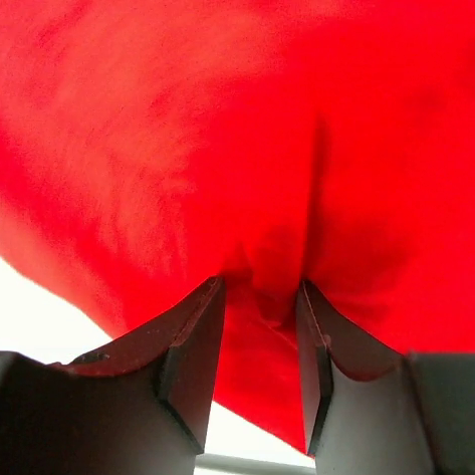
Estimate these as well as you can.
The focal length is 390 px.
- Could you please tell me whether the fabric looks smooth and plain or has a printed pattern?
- Plain, with soft creases
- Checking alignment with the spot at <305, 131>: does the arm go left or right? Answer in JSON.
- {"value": "right"}
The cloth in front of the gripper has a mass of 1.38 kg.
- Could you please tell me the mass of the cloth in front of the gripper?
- The cloth has a mass of 1.38 kg.
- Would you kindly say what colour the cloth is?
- Bright red
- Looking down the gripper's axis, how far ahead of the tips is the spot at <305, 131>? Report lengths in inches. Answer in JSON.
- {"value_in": 0.9}
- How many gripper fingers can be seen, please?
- Two
